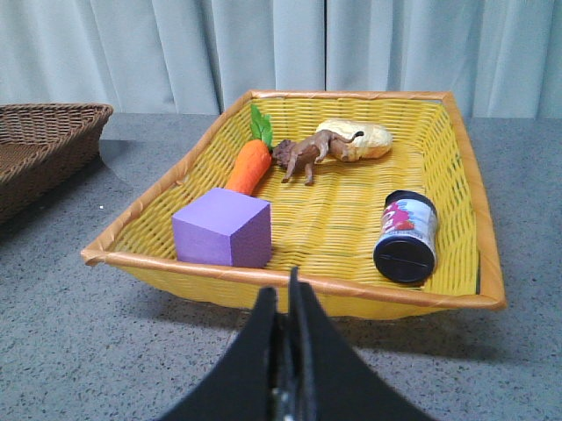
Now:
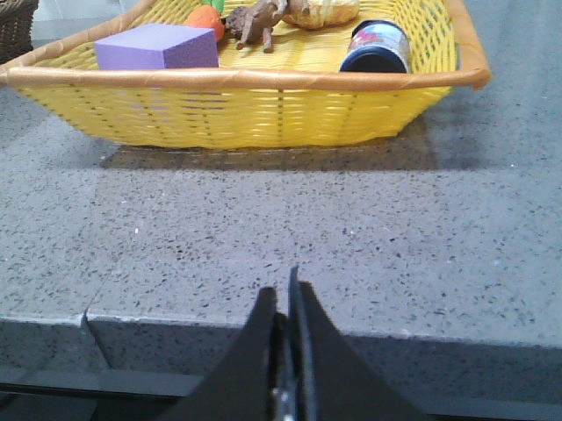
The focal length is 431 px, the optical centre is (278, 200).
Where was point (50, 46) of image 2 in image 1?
[133, 208]
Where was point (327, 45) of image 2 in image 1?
[361, 181]
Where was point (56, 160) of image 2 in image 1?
[129, 306]
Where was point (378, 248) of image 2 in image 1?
out of view
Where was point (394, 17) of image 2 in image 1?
[423, 156]
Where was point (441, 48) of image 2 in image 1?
[465, 239]
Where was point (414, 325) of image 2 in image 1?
out of view
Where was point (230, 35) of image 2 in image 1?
[276, 164]
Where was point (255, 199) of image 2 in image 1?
hidden
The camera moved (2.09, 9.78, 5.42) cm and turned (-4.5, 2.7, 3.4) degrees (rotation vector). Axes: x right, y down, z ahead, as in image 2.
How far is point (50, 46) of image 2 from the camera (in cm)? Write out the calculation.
Same point in image 1: (133, 208)
Lens distortion: small
Without the rotation = (133, 208) rotated by (4.5, -2.7, -3.4) degrees = (110, 183)
Parallax in y = 183 - 46 = 137 px
Pixels from centre = 183 - 200 = -17 px
Depth = (focal length * move down - pixels from centre * move ahead) / parallax = (431 * 9.78 - (-17) * 5.42) / 137 = (4215.18 - (-92.14)) / 137 = 4307.32 / 137 = 31.4 cm
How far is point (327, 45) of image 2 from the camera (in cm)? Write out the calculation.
Same point in image 1: (361, 181)
Lens distortion: small
Without the rotation = (361, 181) rotated by (4.5, -2.7, -3.4) degrees = (338, 143)
Parallax in y = 143 - 45 = 98 px
Pixels from centre = 143 - 200 = -57 px
Depth = (focal length * move down - pixels from centre * move ahead) / parallax = (431 * 9.78 - (-57) * 5.42) / 98 = (4215.18 - (-308.94)) / 98 = 4524.12 / 98 = 46.2 cm
